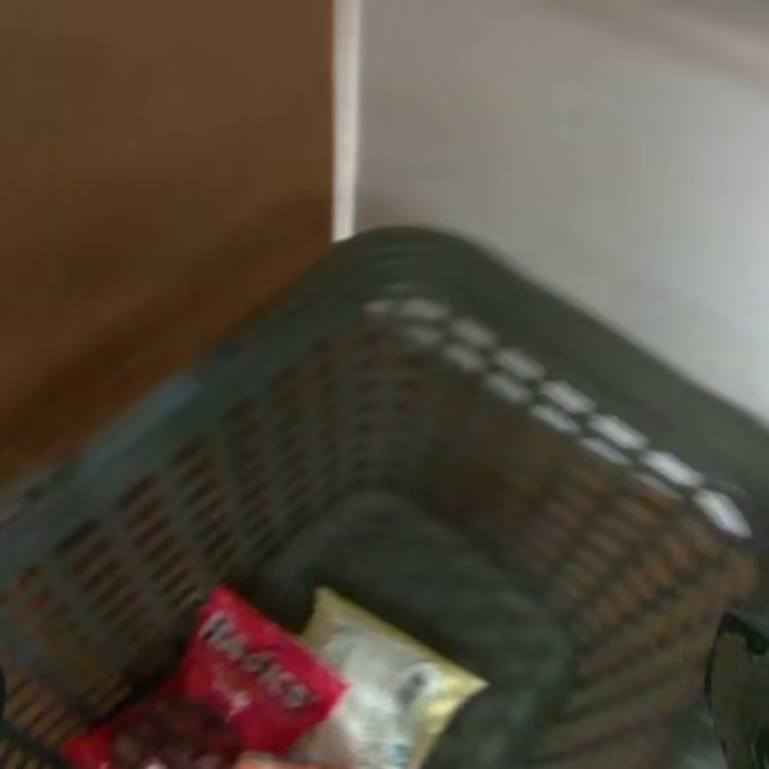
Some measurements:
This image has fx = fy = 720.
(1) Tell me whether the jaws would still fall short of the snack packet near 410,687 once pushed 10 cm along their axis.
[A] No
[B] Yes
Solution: [B]
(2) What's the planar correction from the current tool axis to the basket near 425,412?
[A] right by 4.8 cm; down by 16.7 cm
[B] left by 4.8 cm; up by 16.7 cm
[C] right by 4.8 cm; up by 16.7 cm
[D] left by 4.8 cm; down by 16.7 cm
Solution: [A]
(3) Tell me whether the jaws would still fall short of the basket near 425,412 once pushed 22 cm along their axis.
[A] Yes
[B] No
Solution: [A]
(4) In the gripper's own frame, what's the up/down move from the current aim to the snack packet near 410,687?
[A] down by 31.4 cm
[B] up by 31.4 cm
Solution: [A]
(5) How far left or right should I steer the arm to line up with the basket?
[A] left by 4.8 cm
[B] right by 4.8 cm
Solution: [B]
